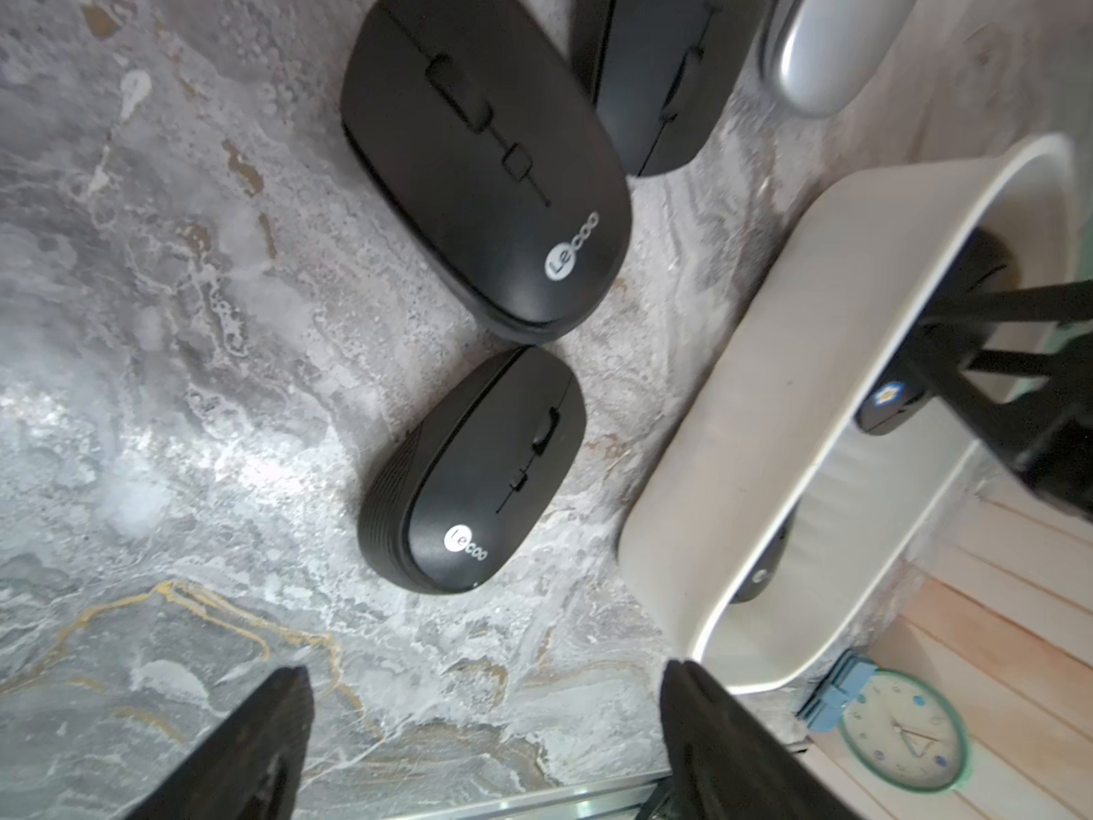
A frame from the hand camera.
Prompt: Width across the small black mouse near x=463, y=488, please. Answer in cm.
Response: around 5.5 centimeters

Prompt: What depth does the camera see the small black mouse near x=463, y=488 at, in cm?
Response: around 14.8 centimeters

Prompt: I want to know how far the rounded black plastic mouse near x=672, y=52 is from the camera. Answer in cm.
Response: around 12.7 centimeters

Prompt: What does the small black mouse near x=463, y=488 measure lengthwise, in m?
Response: around 0.092 meters

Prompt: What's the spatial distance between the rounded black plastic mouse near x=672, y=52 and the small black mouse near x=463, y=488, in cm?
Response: around 13.2 centimeters

